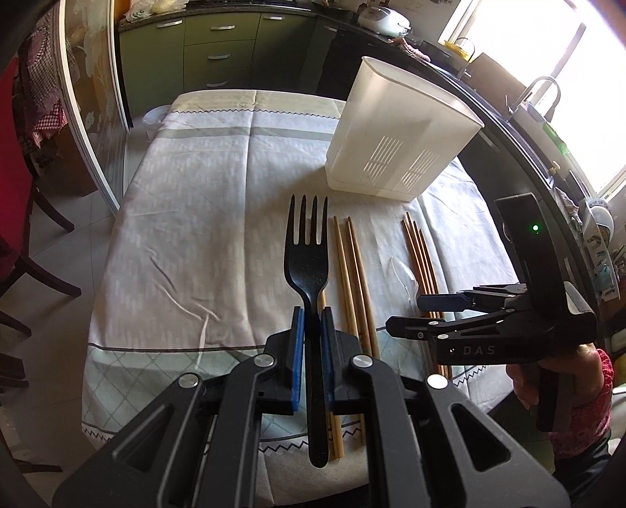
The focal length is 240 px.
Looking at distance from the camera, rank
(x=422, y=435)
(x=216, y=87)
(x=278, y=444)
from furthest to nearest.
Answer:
(x=216, y=87)
(x=278, y=444)
(x=422, y=435)

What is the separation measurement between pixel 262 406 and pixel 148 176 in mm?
287

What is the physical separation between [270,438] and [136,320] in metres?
0.153

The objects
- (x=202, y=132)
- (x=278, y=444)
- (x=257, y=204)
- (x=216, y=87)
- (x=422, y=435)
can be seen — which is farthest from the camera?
(x=216, y=87)

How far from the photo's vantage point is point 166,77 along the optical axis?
99.7cm

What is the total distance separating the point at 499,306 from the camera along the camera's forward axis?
16.5cm

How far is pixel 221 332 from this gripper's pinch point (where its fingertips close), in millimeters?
97

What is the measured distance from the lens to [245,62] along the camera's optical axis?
1197 mm

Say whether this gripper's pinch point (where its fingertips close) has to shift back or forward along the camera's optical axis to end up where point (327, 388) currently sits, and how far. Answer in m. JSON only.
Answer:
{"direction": "back", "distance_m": 0.059}

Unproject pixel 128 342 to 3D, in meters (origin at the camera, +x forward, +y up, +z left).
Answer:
(0.156, -0.076, 0.160)

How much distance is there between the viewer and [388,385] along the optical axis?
66 millimetres

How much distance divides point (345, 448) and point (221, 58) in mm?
1823

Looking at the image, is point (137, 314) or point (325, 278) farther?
point (137, 314)

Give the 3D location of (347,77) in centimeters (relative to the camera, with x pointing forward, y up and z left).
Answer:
(111.9, 105.0, -21.5)

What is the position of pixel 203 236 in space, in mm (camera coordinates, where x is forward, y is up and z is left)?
(220, 20, 106)

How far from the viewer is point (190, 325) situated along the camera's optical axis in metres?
0.181

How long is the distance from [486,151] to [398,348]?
0.897 m

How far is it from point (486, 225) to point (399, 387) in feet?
1.442

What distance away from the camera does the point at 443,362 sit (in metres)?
0.129

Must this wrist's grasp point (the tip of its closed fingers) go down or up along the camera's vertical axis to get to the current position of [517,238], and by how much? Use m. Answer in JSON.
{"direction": "up", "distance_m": 0.045}

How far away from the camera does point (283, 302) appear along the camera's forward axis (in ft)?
0.697

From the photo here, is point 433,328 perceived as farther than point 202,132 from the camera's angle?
No

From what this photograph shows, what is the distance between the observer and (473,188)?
0.402m

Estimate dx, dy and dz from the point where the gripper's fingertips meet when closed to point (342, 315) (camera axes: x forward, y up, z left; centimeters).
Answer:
(9.1, -2.1, -3.0)

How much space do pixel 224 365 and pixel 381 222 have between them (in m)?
0.233

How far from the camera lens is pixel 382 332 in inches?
8.78

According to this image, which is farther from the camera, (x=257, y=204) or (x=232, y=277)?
(x=257, y=204)
